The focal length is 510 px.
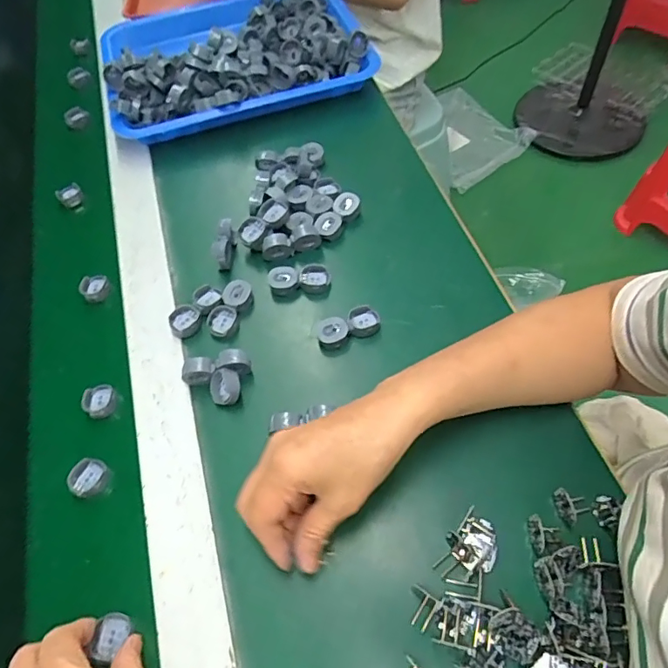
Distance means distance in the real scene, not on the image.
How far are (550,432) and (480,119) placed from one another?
1.406 meters

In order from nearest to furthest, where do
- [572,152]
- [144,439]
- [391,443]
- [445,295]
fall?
[391,443]
[144,439]
[445,295]
[572,152]

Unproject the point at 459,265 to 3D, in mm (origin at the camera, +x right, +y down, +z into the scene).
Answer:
(121, -66, 493)

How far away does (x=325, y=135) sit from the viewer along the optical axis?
0.578m

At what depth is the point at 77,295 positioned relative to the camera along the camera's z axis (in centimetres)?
50.6

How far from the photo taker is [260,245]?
0.499 metres

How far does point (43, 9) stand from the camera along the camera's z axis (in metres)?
0.805

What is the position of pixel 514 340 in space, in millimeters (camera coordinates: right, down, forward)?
(128, 5, 362)

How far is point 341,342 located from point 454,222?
0.598 feet

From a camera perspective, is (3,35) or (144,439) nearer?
(144,439)

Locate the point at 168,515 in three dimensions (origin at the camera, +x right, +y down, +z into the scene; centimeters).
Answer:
(-12.6, 13.8, 38.6)

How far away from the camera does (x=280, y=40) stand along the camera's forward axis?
0.604 m

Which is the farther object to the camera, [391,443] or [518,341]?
[518,341]

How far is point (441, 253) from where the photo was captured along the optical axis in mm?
501

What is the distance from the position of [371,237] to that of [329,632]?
1.136 ft

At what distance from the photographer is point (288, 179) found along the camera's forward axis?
54.1 centimetres

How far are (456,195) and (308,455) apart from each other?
130.1 cm

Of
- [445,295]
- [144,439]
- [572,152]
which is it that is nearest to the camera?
[144,439]

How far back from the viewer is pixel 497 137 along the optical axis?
152.6 cm

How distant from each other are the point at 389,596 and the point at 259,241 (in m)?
0.327

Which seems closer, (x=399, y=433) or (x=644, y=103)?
(x=399, y=433)

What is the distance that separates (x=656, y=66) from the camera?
65.34 inches

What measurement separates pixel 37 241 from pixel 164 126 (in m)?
0.192
